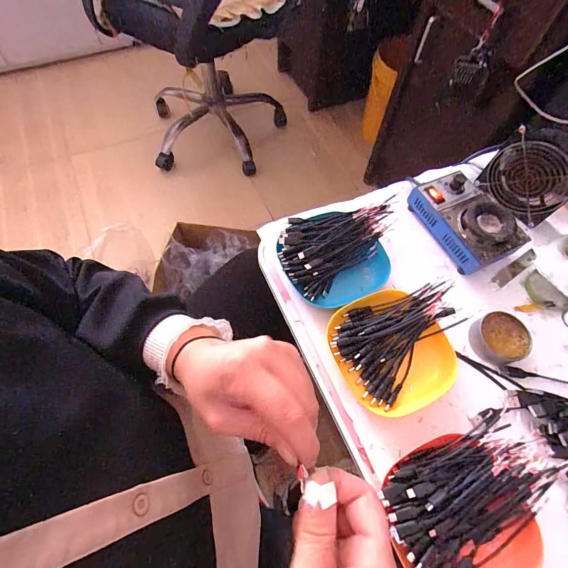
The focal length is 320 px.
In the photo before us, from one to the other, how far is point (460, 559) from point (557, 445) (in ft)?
0.542

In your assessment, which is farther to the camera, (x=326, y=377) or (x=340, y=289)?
(x=340, y=289)

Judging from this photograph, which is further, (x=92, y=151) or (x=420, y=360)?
(x=92, y=151)

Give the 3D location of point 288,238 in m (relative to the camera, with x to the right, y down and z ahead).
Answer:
(0.006, -0.060, 0.431)

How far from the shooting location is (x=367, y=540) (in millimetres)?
180

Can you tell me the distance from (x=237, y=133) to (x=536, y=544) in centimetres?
122.6

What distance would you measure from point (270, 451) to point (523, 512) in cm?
50.5

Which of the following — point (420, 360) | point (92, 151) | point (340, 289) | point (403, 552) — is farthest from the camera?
point (92, 151)

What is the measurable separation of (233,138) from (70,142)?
709 millimetres

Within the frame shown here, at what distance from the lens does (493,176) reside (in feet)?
1.691

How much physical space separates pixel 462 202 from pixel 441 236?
62 millimetres

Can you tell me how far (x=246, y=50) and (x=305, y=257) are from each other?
826mm

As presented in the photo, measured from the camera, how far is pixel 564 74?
551 millimetres

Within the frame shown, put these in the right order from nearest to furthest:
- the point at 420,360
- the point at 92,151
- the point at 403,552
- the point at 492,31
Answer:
1. the point at 403,552
2. the point at 420,360
3. the point at 492,31
4. the point at 92,151

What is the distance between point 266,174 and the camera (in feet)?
4.095

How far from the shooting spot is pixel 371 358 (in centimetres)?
38.6

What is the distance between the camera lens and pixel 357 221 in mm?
448

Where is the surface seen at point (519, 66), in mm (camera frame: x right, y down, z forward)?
(457, -423, 626)

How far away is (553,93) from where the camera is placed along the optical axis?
0.573m

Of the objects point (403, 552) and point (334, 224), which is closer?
point (403, 552)

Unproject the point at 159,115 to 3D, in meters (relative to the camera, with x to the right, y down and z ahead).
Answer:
(-0.520, -0.704, 1.349)

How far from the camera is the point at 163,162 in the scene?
1205 millimetres

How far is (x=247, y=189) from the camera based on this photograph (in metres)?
1.270
